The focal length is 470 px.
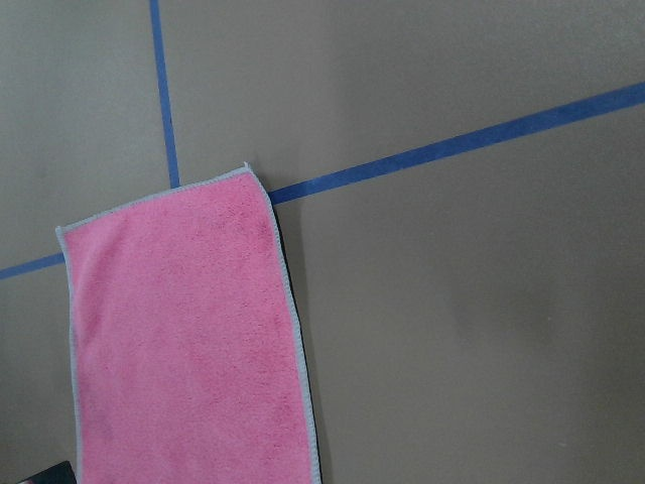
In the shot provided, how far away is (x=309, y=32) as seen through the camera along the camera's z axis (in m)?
0.319

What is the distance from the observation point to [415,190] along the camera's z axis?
278 mm

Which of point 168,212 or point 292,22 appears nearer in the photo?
point 292,22

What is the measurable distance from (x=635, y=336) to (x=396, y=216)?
136mm

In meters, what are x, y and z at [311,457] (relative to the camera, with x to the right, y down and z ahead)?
(-0.007, 0.140, 0.300)

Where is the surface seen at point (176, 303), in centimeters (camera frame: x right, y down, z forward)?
(-11.4, 4.9, 36.4)

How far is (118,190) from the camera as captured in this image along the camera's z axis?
409 millimetres

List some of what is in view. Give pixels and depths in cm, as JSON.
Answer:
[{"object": "towel", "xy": [192, 344], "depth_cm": 35.3}]

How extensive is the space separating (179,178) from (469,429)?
0.900 ft

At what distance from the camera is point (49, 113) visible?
464mm

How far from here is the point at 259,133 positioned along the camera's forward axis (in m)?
0.336

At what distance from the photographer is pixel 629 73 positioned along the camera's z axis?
0.227 m

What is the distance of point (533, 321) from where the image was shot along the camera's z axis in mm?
244

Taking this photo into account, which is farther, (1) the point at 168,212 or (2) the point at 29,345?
(2) the point at 29,345

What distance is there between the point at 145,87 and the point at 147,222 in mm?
117

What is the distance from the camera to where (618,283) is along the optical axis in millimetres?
227

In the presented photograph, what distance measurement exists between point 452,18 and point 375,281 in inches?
6.38

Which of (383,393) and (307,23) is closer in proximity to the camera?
(383,393)
